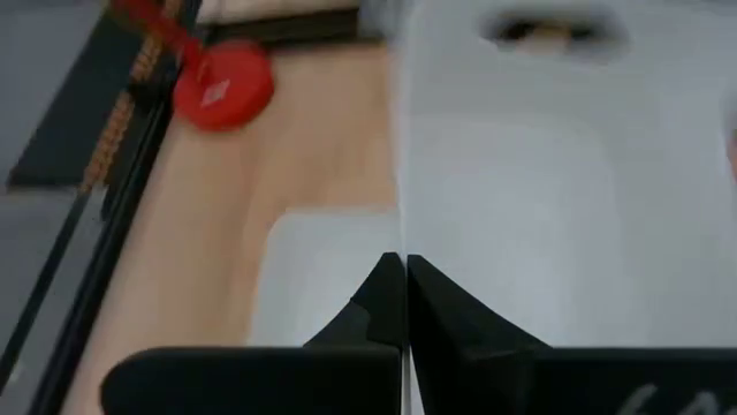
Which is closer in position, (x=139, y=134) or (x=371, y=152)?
(x=371, y=152)

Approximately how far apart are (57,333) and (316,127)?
0.382 m

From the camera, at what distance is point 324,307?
1.230 feet

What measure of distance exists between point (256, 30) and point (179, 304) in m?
0.418

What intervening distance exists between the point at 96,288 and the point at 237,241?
0.546 feet

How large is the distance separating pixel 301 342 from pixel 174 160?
0.314m

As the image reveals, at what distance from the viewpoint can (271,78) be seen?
0.523m

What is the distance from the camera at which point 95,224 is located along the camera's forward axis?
47.4 cm

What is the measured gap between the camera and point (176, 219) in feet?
1.508

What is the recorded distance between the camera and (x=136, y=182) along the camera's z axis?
1.585ft

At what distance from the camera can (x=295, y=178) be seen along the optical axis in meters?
0.457

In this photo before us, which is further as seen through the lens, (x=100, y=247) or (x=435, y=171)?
(x=100, y=247)

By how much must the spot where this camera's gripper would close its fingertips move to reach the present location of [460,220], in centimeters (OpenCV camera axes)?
(2.2, -1.6, 2.4)

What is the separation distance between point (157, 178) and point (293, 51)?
0.878 feet

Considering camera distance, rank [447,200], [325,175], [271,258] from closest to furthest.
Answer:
1. [447,200]
2. [271,258]
3. [325,175]

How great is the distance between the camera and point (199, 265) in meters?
0.425

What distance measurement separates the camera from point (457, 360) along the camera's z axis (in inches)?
2.38

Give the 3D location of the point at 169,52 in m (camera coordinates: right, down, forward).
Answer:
(-0.309, -0.243, 0.566)

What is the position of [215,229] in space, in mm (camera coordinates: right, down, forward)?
(-185, 23, 443)

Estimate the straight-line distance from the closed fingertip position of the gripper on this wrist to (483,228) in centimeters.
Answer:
4.2

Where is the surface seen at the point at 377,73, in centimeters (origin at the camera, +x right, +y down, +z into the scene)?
(0.8, -18.9, 51.2)

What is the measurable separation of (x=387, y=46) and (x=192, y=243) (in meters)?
0.372

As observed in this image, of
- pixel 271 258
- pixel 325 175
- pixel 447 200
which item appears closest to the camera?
pixel 447 200

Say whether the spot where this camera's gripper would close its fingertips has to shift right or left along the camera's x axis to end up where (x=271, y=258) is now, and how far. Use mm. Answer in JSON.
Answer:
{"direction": "left", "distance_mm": 121}

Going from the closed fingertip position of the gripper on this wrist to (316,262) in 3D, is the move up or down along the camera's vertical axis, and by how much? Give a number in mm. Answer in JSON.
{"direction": "down", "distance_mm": 36}

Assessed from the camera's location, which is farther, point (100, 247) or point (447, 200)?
point (100, 247)

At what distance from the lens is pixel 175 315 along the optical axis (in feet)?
1.319
